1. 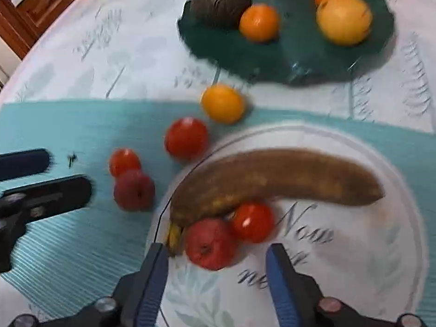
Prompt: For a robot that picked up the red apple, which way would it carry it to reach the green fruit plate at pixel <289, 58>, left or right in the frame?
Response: right

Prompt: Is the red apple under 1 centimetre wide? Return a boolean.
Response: false

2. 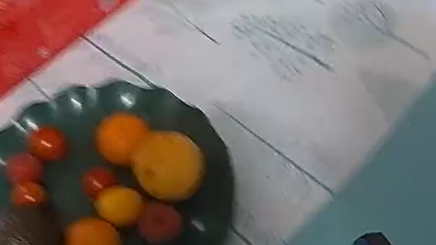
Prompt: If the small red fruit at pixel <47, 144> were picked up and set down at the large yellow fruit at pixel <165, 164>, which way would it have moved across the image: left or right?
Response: right

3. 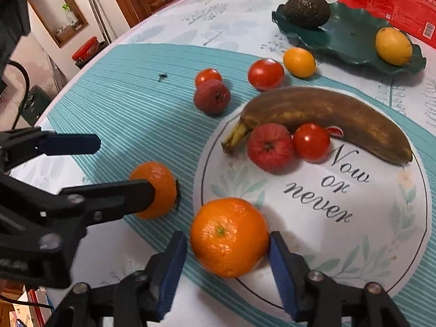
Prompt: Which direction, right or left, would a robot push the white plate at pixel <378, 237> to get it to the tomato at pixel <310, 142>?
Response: left

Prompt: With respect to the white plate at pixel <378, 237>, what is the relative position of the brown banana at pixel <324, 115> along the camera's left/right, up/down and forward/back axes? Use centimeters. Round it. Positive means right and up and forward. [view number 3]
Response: (-4, 9, 2)

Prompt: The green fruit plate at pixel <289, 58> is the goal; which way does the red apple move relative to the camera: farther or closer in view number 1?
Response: farther

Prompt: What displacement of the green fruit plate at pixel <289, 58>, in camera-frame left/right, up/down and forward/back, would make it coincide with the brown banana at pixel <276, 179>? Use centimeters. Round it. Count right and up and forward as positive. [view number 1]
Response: (-3, -11, -7)

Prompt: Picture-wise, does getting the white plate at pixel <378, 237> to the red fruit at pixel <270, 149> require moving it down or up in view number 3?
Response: up

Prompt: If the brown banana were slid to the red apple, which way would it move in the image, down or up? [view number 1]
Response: down

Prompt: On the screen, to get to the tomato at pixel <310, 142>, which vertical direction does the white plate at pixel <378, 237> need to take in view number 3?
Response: up

